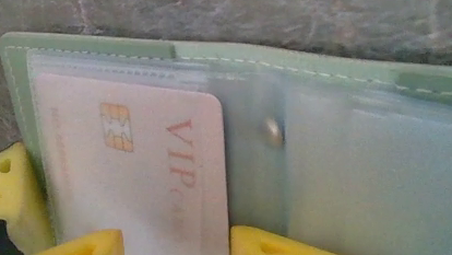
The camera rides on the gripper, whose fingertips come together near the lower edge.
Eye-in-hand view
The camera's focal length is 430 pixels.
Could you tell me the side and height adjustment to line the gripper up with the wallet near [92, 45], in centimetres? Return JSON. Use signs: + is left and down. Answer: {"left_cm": 2, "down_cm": -3}
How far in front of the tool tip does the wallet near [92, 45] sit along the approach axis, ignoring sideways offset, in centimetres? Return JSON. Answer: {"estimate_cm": 3}
